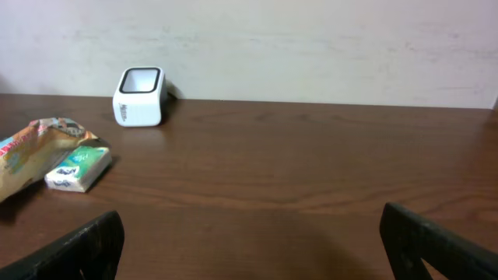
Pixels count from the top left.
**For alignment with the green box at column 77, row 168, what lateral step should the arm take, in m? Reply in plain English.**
To line the gripper up with the green box at column 77, row 168, it needs to move 0.229 m left.

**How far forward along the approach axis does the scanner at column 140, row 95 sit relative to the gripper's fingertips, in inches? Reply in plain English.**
To be level with the scanner at column 140, row 95, the gripper must still advance 15.2 in.

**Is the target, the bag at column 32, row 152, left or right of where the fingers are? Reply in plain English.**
The bag at column 32, row 152 lies to the gripper's left.

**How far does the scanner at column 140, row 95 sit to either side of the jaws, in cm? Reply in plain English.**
To be in line with the scanner at column 140, row 95, the fingertips should slide 20.1 cm left.

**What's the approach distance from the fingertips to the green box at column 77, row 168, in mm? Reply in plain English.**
Along the gripper's pointing direction, the green box at column 77, row 168 lies ahead of the fingertips by 218 mm.

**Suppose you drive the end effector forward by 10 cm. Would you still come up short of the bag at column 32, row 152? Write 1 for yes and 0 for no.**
1

